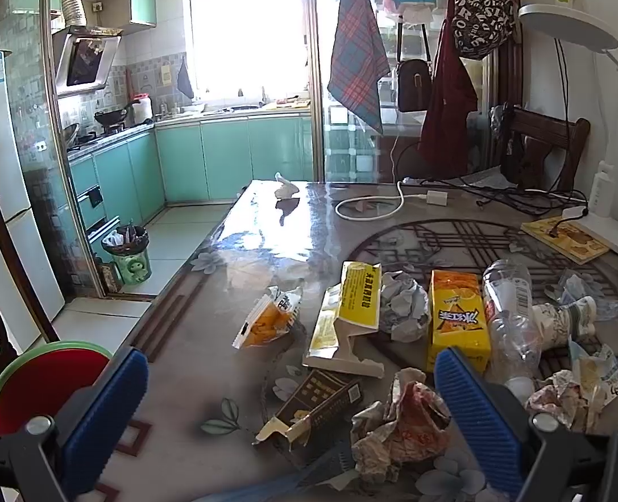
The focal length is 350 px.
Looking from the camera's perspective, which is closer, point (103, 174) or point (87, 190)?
point (87, 190)

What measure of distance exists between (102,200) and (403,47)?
2.012 m

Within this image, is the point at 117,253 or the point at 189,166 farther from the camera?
the point at 189,166

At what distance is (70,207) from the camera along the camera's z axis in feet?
4.909

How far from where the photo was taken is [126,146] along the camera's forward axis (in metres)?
2.270

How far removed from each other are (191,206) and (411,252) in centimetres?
274.7

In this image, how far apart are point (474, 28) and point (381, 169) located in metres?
0.649

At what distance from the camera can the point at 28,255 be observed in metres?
1.354

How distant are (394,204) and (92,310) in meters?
1.696

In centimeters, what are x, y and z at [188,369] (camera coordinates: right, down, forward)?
(-11.8, 11.8, 31.7)

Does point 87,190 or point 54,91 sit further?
point 87,190

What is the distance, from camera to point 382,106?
116.8cm

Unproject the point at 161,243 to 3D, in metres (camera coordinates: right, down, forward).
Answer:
(-1.037, -0.052, 2.320)

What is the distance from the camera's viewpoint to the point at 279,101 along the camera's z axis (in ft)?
9.290

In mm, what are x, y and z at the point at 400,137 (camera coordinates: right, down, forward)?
(341, -417, 1220)

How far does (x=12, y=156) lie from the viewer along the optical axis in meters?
1.194

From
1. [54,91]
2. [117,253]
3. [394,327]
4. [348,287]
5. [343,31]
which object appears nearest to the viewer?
[394,327]

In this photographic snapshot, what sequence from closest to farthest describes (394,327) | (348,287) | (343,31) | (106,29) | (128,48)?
(394,327), (348,287), (343,31), (106,29), (128,48)

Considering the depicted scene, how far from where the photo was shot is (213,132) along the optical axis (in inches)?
104.81

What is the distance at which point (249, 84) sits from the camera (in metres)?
2.904

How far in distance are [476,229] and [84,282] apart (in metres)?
1.968

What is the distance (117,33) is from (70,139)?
1.212 m

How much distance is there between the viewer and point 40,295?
4.686ft
